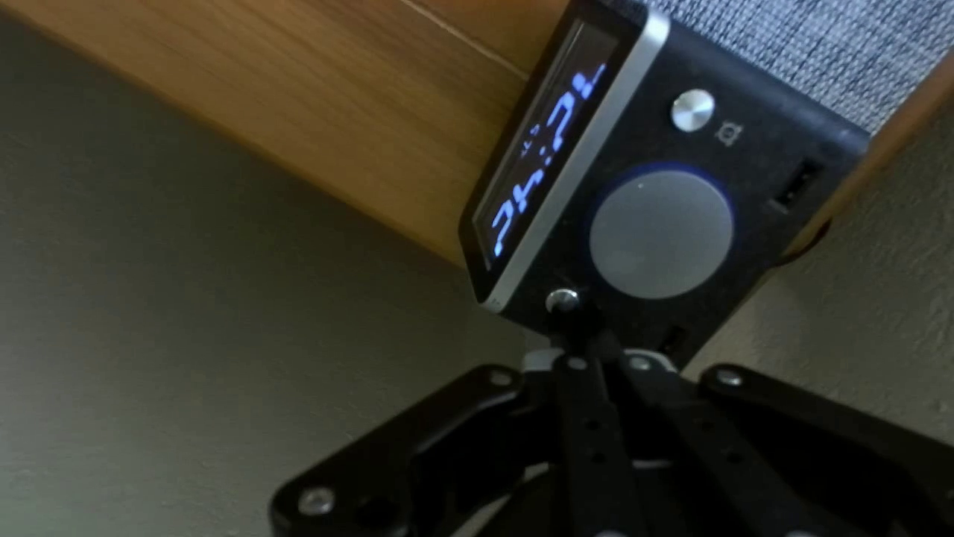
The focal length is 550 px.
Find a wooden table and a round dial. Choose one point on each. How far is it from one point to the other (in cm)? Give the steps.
Wooden table: pixel (358, 142), depth ≈ 21.7 cm
Round dial: pixel (661, 247), depth ≈ 15.6 cm
Offset across the image ≈ 10.9 cm
Depth offset = 21.7 - 15.6 = 6.1 cm
Distance = √(offset across the image² + depth offset²) = √(10.9² + 6.1²) = 12.5 cm
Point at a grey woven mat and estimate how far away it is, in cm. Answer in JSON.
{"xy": [826, 53], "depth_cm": 19.0}
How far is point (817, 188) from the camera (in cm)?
14.8
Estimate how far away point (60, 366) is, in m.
0.356
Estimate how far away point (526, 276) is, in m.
0.167
